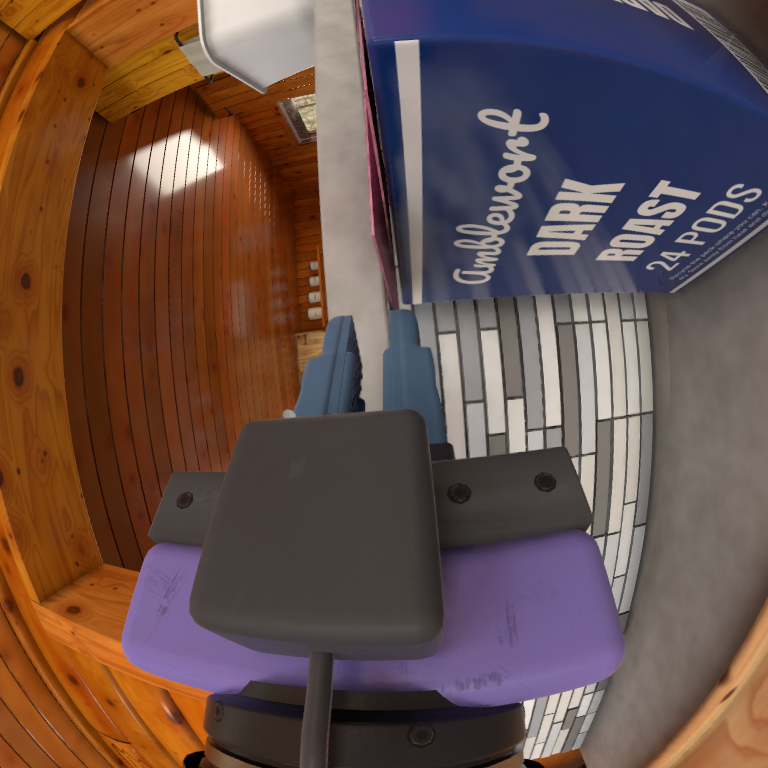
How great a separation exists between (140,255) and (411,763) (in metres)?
1.85

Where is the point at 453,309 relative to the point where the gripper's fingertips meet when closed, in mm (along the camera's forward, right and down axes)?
(90, 52, -33)

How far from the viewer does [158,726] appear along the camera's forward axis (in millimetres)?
467

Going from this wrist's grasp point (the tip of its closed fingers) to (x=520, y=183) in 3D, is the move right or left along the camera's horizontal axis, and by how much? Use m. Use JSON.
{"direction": "right", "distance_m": 0.050}

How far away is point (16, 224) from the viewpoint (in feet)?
1.63

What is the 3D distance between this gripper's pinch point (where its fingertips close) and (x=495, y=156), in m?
0.09

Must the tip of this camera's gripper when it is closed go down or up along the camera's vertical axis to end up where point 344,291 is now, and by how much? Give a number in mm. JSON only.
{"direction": "up", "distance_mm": 42}

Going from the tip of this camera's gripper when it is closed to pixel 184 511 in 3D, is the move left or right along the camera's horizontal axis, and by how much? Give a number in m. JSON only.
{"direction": "left", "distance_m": 0.041}

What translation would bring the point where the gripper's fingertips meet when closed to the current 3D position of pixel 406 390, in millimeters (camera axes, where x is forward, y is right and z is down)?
(-50, 10, 21)

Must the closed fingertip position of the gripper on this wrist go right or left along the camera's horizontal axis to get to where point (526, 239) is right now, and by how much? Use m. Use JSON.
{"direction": "right", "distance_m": 0.065}

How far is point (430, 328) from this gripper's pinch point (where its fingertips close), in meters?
0.10

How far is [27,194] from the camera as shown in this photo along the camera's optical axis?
1.670 feet

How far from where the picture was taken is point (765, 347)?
0.390 ft

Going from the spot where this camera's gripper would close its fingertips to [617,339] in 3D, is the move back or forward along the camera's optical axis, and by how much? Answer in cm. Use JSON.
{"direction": "forward", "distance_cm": 8.1}

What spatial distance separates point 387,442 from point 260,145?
3.70m

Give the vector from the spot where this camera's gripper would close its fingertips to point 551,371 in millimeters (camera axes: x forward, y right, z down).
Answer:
(87, 125, 10)

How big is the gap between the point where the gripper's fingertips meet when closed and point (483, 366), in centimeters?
11.8

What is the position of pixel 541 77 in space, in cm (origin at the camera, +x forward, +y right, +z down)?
(6.0, 3.8, -7.5)

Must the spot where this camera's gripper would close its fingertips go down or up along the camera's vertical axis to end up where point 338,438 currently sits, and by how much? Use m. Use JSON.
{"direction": "down", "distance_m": 0.027}

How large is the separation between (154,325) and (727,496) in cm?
188.3
